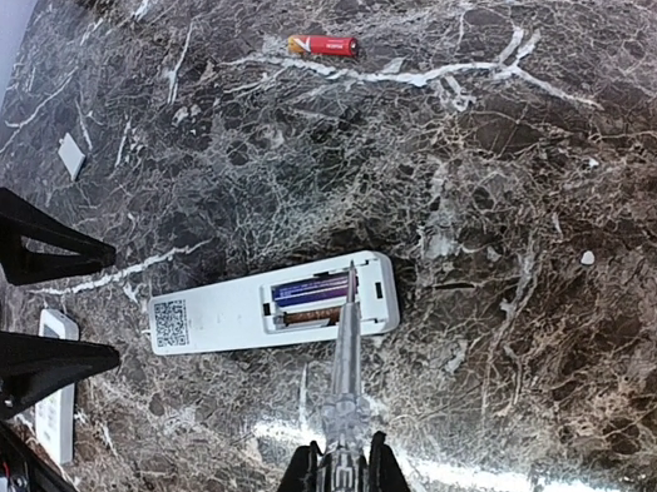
Operator: Depth of the remote at (204, 318) from the viewer, in cm? Leave out the unit.
Robot: 21.8
Operator: I want the one farther from the camera, the spot at (87, 63) or the spot at (598, 258).
Robot: spot at (87, 63)
Operator: Camera-to-small flat white cover at (72, 155) range, in cm? Leave out the unit.
Robot: 35.5
Operator: How far away from the viewer does the spot at (390, 40) sit, in cm? Leave out the unit.
Robot: 20.8
